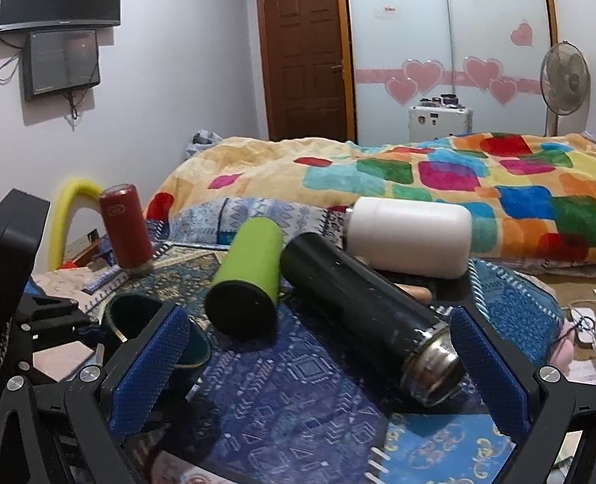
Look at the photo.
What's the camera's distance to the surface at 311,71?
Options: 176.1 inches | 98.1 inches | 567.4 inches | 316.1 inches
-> 98.1 inches
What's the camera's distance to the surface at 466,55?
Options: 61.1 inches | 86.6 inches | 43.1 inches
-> 61.1 inches
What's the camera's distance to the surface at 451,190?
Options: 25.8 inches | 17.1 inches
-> 25.8 inches
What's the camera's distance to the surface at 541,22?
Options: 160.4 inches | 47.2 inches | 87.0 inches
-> 47.2 inches
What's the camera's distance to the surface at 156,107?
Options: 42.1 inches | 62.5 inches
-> 62.5 inches
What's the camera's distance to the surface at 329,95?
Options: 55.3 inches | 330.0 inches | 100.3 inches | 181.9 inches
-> 100.3 inches
